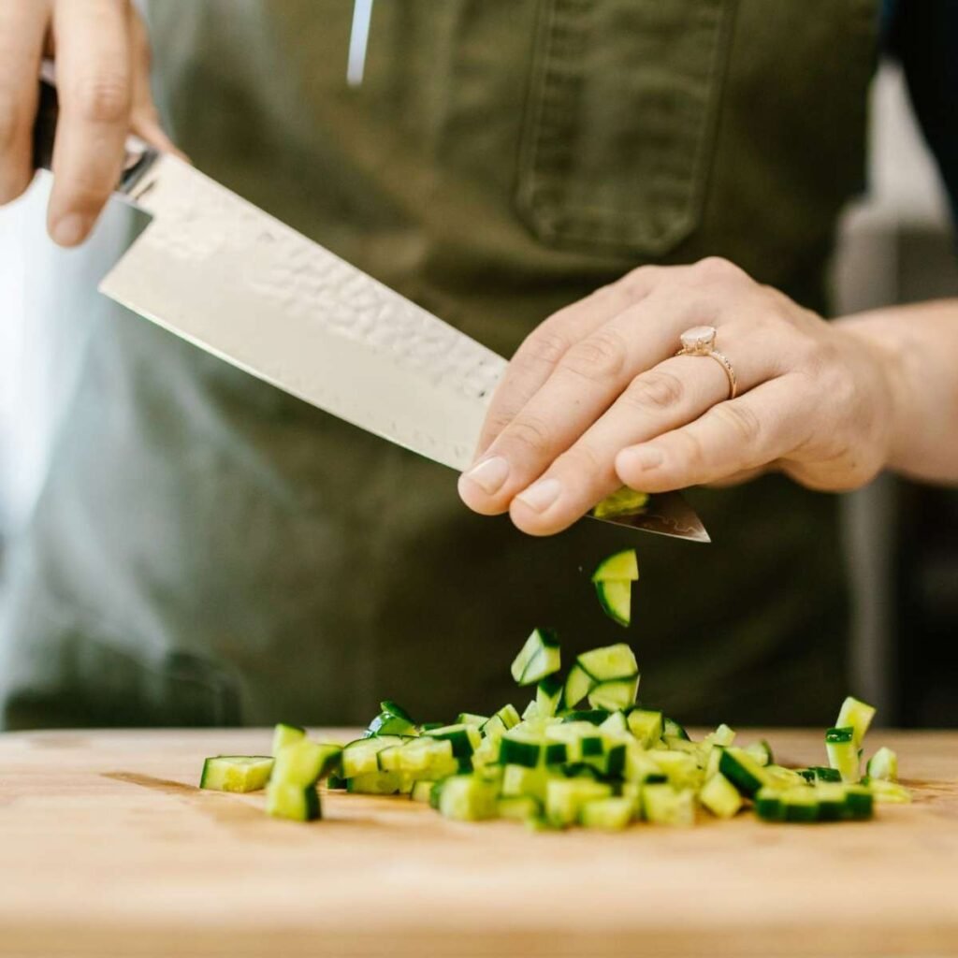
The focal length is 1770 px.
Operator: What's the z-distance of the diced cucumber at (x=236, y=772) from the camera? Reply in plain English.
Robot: That's 471 mm.
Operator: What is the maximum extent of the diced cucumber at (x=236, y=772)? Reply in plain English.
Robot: Somewhere around 19 mm.
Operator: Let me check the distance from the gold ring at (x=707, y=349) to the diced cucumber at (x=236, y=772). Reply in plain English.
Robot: Best guess: 173 mm.
